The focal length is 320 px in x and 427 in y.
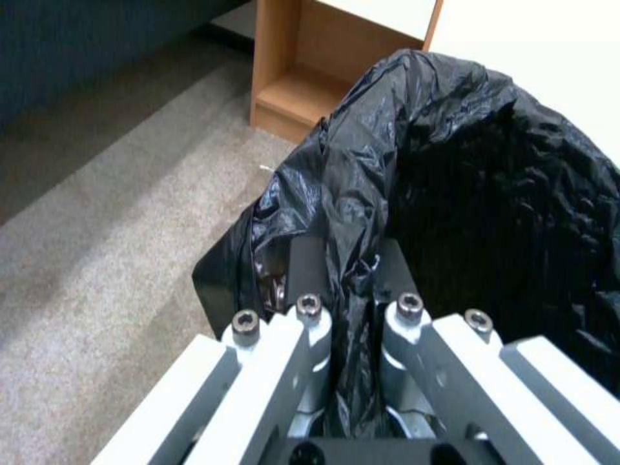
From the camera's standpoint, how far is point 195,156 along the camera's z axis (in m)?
0.728

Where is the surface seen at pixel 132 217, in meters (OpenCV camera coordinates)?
(-0.327, -0.021, 0.577)

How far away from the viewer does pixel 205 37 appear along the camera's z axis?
1186 millimetres

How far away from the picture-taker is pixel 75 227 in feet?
1.760

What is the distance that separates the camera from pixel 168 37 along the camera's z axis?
0.599 metres

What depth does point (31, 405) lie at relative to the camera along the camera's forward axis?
36.8cm

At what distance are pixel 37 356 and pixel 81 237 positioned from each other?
0.564ft

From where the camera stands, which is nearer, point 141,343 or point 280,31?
point 141,343

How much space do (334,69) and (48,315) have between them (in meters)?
0.878

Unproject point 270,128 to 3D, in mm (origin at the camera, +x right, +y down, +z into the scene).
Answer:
(-106, -211, 853)

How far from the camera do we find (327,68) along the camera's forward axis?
1.023 meters

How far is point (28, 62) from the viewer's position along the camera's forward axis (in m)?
0.369

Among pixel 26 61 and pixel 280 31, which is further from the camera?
pixel 280 31

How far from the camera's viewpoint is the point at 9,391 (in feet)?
1.221

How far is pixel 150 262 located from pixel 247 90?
1.955 ft

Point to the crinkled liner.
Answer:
(485, 194)

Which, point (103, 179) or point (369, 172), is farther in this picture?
point (103, 179)

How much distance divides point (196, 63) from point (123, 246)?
665mm
